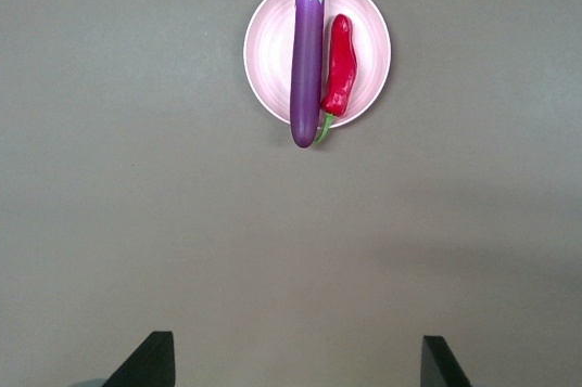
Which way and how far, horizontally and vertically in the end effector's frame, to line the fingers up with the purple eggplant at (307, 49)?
12 mm to the left and 221 mm up.
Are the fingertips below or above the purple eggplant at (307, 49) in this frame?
Below.
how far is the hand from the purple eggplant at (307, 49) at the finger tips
448 mm.
